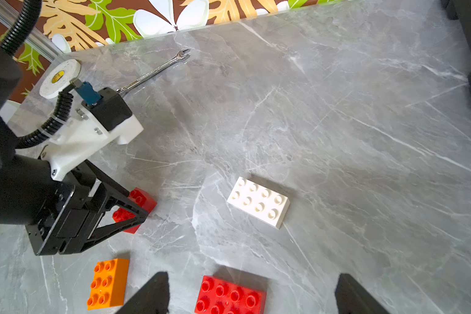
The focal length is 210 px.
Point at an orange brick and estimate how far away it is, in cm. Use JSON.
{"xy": [109, 284], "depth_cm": 24.2}
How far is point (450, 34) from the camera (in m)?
0.266
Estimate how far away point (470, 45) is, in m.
0.221
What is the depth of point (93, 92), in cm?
20.2
